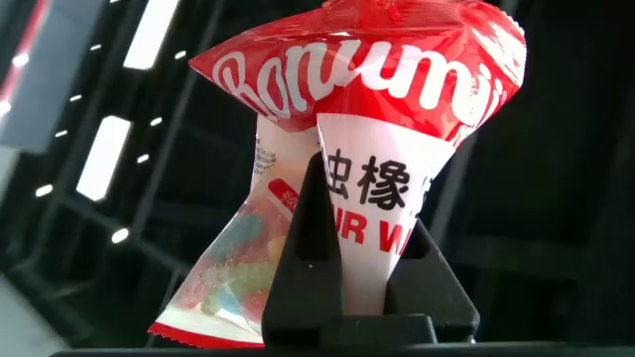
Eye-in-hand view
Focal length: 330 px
[INFO] lens-to-surface at 276,228 distance: 0.116m
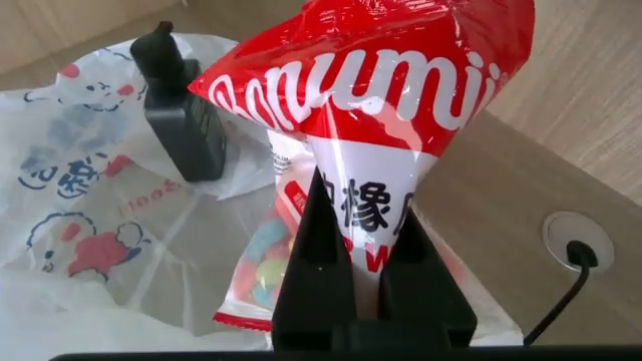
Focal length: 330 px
[INFO] lens-to-surface at 282,83 distance: 0.086m
